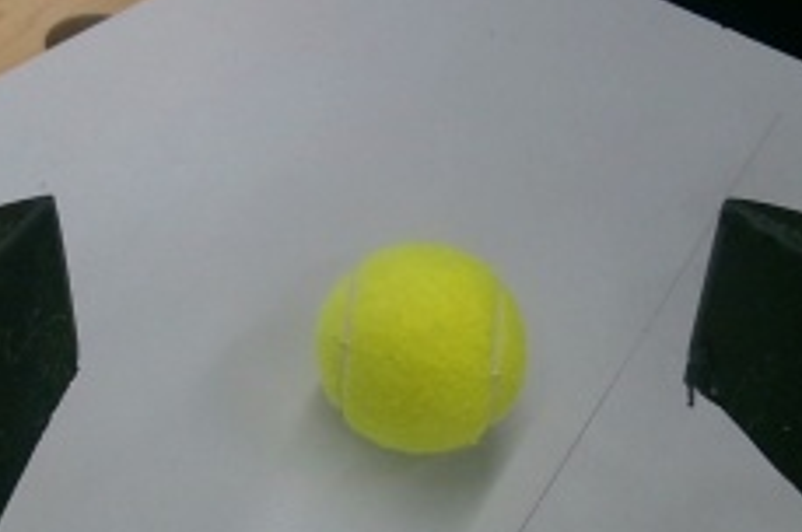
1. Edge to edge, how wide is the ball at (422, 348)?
approx. 6.4 centimetres
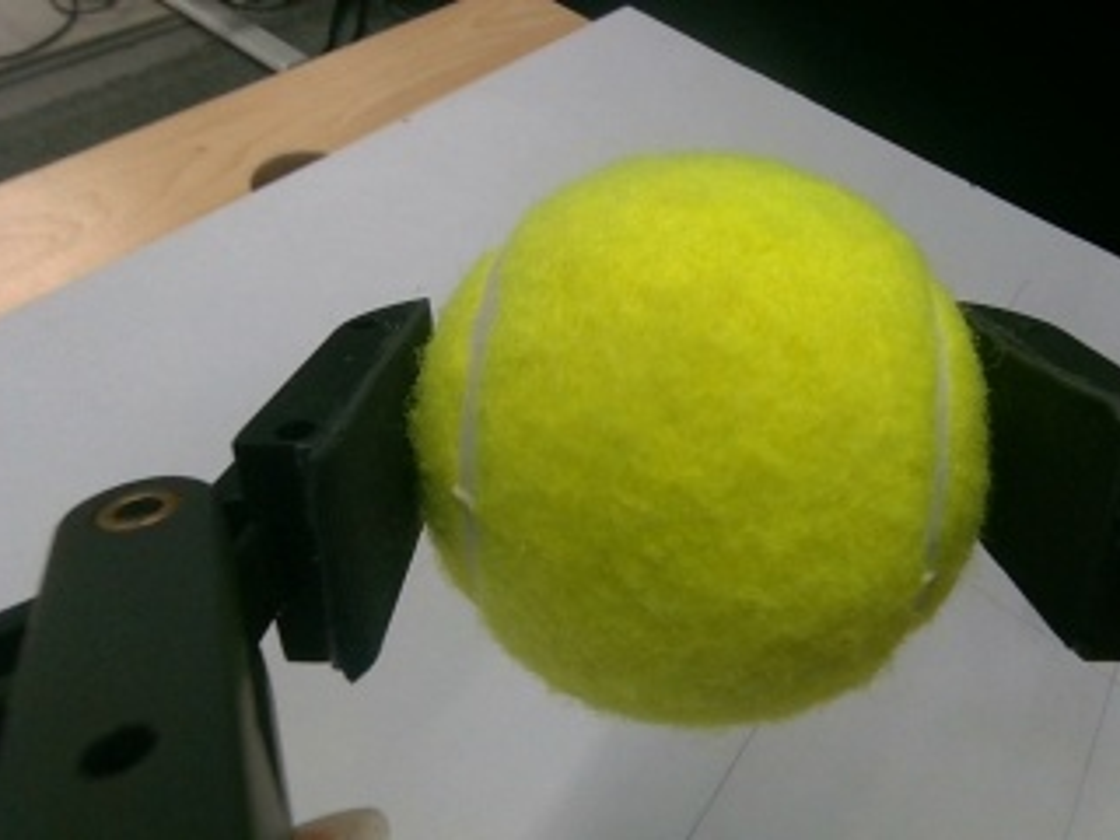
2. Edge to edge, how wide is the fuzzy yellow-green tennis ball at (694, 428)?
approx. 6.4 centimetres
